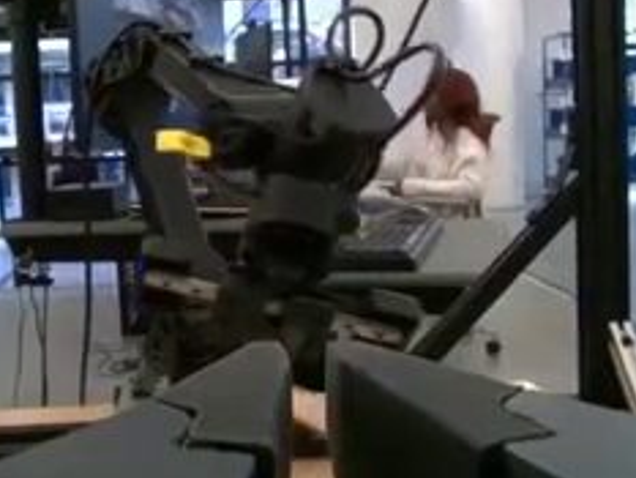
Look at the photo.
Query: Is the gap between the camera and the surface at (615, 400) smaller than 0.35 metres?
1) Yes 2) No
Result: 2)
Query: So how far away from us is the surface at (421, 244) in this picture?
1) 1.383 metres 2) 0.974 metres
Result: 1)
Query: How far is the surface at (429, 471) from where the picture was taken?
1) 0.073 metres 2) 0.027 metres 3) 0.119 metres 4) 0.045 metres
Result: 1)
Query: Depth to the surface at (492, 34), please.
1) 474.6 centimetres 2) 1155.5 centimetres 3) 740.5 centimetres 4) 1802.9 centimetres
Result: 1)
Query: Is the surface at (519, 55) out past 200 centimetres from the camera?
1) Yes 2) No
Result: 1)
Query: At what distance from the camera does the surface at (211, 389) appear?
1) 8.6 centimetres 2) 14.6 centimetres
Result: 1)
